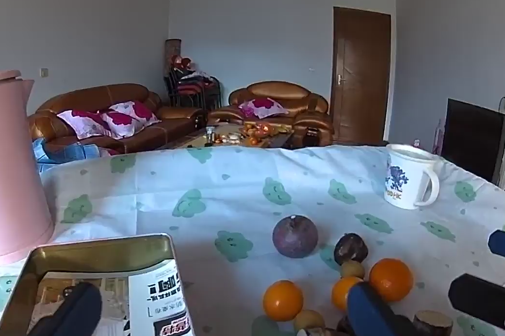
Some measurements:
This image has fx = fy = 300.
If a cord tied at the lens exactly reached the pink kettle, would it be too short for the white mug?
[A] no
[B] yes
B
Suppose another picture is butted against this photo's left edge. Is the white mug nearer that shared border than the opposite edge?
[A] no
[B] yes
A
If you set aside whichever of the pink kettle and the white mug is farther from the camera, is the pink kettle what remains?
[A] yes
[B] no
A
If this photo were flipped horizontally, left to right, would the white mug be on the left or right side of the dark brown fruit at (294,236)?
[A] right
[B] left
B
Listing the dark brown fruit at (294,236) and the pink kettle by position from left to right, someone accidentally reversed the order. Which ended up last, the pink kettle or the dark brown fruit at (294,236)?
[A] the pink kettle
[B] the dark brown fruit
A
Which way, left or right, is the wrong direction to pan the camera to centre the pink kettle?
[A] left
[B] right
B
